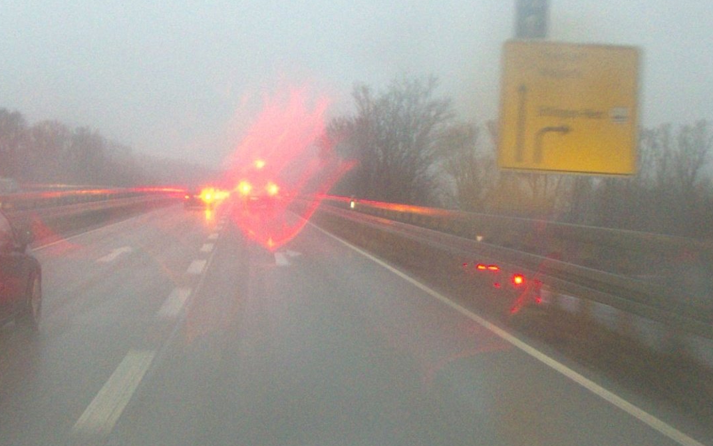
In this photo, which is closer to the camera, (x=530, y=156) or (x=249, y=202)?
(x=530, y=156)

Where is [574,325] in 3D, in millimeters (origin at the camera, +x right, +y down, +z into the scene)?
(2391, 1072, 11971)

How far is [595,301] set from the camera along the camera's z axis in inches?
511

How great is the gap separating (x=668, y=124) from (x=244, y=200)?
49739 mm

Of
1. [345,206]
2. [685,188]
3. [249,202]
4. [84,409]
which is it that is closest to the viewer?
[84,409]

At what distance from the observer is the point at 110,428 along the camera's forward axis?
6888 millimetres

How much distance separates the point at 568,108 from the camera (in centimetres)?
1924

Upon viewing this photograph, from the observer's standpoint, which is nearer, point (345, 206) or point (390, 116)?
point (390, 116)

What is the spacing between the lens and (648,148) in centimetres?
1929

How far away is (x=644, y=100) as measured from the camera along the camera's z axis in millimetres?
19245

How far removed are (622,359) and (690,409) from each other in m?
1.92

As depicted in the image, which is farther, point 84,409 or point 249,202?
point 249,202

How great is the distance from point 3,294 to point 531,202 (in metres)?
11.4

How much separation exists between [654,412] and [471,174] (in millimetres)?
11938

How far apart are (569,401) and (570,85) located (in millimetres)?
12107

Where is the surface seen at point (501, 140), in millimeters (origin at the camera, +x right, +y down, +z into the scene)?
(2572, -1412, 19274)

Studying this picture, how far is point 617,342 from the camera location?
1071cm

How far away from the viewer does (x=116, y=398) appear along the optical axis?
25.1ft

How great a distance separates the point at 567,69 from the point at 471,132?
6.54ft

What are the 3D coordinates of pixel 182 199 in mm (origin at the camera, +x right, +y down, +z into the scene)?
(-10170, -1321, 62355)

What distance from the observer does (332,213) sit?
124 feet

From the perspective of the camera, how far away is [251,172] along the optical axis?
6725 cm

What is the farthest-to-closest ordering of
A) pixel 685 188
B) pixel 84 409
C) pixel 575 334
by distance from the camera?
pixel 685 188
pixel 575 334
pixel 84 409
